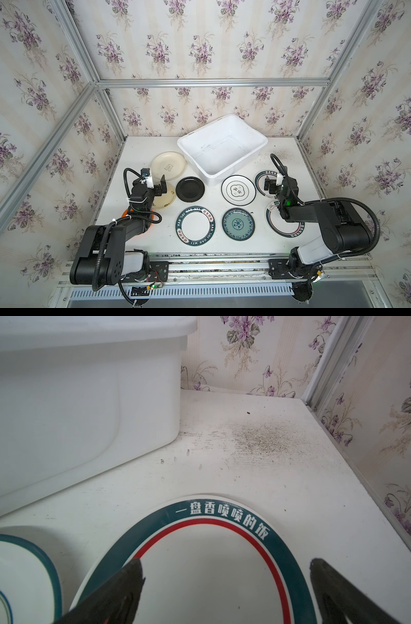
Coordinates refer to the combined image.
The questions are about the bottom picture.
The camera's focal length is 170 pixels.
claw alignment to the teal-and-red-rimmed plate at [209, 582]: 1 centimeter to the left and 7 centimeters down.
the teal-and-red-rimmed plate at [209, 582] depth along approach from the gripper tips: 4 centimeters.
